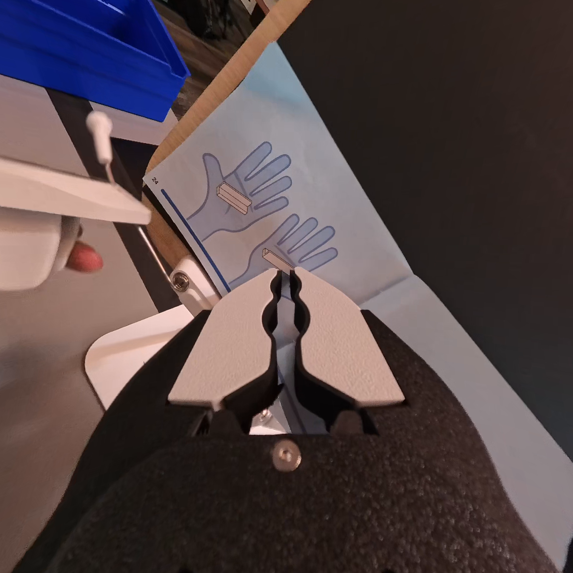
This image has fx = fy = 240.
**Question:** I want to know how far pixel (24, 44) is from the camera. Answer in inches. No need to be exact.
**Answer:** 11 in

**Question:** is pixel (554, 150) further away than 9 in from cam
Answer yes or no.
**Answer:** No

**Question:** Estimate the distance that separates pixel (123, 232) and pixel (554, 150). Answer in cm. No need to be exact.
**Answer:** 39 cm

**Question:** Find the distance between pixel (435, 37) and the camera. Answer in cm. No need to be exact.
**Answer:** 11 cm

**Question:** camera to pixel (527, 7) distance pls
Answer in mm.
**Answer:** 101 mm

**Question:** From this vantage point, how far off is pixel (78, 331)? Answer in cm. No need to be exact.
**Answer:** 24 cm

